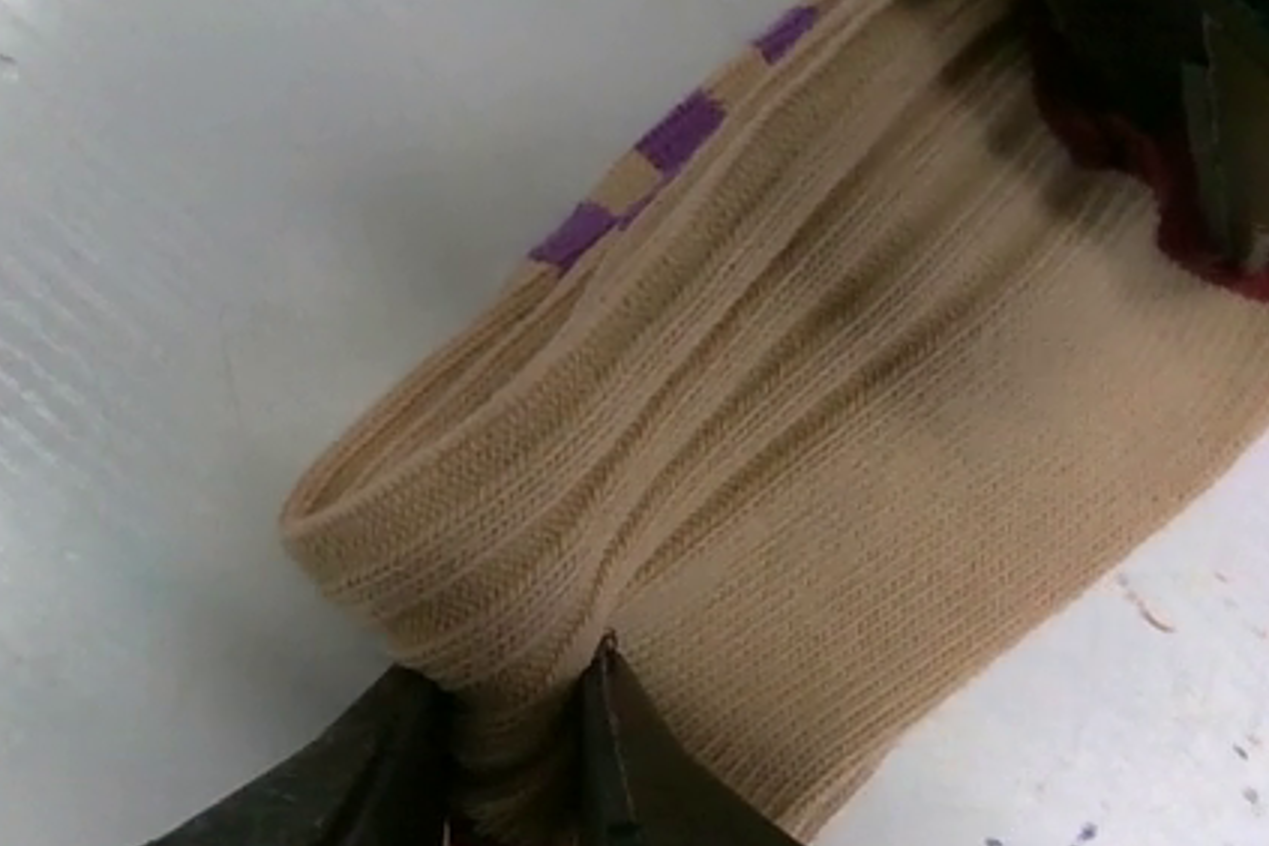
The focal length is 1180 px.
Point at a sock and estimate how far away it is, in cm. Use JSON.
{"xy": [868, 358], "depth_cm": 15.9}
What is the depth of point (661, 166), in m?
0.15
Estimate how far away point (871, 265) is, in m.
0.16
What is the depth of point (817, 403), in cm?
15.8
